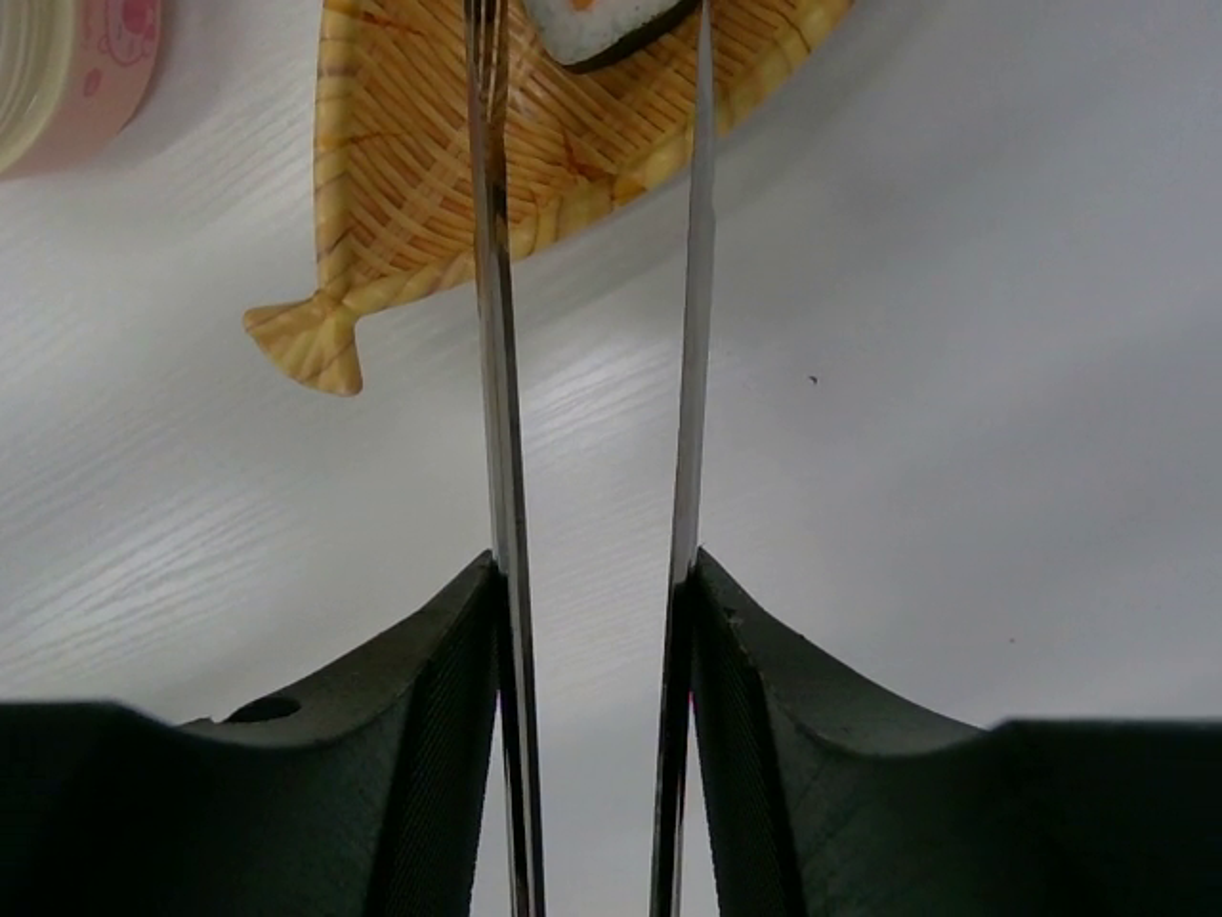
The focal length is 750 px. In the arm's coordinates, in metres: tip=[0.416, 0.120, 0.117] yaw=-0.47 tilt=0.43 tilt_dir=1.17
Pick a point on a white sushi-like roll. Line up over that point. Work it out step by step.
White sushi-like roll: at (587, 33)
Going straight down, the gripper lands at: (605, 396)
Gap right in the picture ≈ -0.005 m
Gap up in the picture ≈ 0.097 m
Picture right, in the arm's axes = (cos(yaw), sin(yaw)) = (cos(-0.47), sin(-0.47)) = (0.892, -0.453)
Picture up, in the arm's axes = (-sin(yaw), cos(yaw)) = (0.453, 0.892)
Move = gap right * picture right + gap up * picture up = -0.005 * (0.892, -0.453) + 0.097 * (0.453, 0.892) = (0.039, 0.089) m
Goal = tip + move = (0.416, 0.120) + (0.039, 0.089) = (0.455, 0.209) m
Length of the move = sqrt(0.039^2 + 0.089^2) = 0.097 m
Already lined up (within 0.02 m)? 0.097 >= 0.02, so no
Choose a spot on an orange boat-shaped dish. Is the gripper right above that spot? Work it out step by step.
Orange boat-shaped dish: at (596, 138)
Going straight down, the gripper lands at: (605, 396)
Gap right in the picture ≈ -0.003 m
Gap up in the picture ≈ 0.076 m
Picture right, in the arm's axes = (cos(yaw), sin(yaw)) = (cos(-0.47), sin(-0.47)) = (0.892, -0.453)
Picture up, in the arm's axes = (-sin(yaw), cos(yaw)) = (0.453, 0.892)
Move = gap right * picture right + gap up * picture up = -0.003 * (0.892, -0.453) + 0.076 * (0.453, 0.892) = (0.032, 0.069) m
Goal = tip + move = (0.416, 0.120) + (0.032, 0.069) = (0.448, 0.189) m
Length of the move = sqrt(0.032^2 + 0.069^2) = 0.076 m
Lined up (within 0.02 m)? 0.076 >= 0.02, so no
